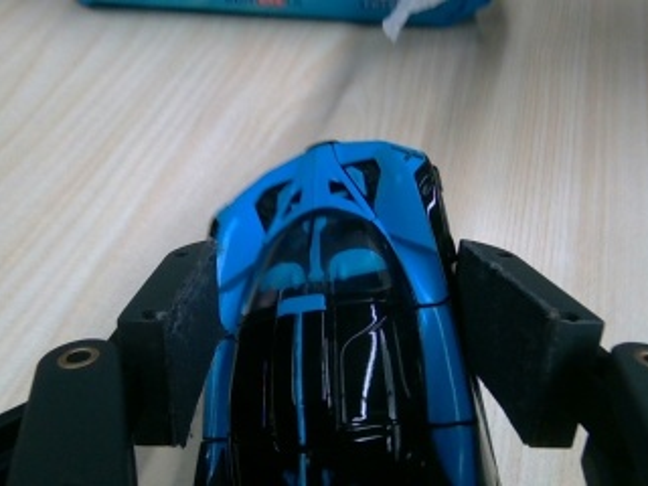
How far is point [329, 152] from me, looking through this camera?
(A) 16.5 cm
(B) 11.3 cm
(B)
How far is point [529, 223] beyond point [308, 355] as seen from the camera?
(A) 5.0 cm
(B) 15.4 cm
(C) 8.8 cm
(C)
Find the distance between point [614, 187] and the camera.
(A) 6.6 cm
(B) 11.0 cm
(C) 4.0 cm
(D) 18.3 cm
(D)
Depth reading at point [511, 408]?
(A) 7.8 cm
(B) 17.1 cm
(A)
Estimate depth: point [377, 337].
(A) 5.4 cm
(B) 8.4 cm
(B)
What's the depth of point [646, 108] in this frame?
(A) 88.8 cm
(B) 10.1 cm
(C) 43.1 cm
(D) 20.9 cm
(D)
